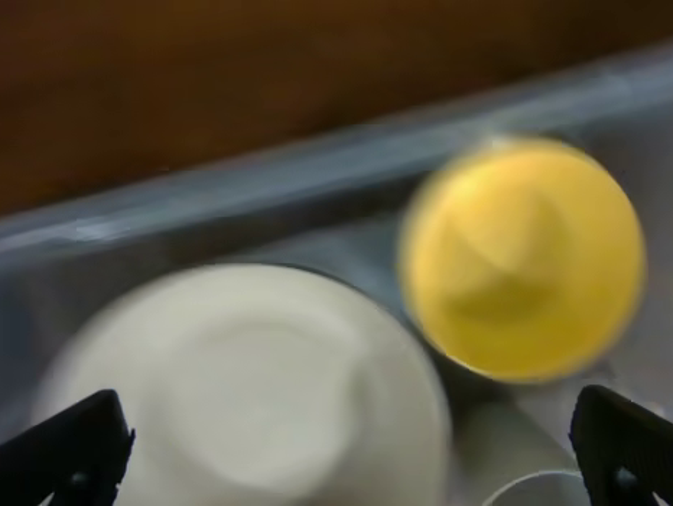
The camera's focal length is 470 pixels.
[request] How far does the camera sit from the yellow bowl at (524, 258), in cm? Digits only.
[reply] 27.6
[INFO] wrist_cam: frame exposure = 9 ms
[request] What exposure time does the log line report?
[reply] The log reports a frame exposure of 9 ms.
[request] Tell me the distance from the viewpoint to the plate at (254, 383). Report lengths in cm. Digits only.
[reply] 28.2
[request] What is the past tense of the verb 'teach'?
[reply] The past tense of 'teach' is 'taught'.
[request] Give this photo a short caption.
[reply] Blurry dishes in a grey container
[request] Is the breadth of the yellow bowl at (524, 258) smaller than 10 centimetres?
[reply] No
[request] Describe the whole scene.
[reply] A blurry view looks down into a grey, metallic-looking container holding a large cream dish, a yellow bowl or cup, and part of a pale round-rimmed object. A dark brown surface runs along the top, and two black gripper fingers show at the lower corners.
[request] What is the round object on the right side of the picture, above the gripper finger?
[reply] A yellow bowl or cup
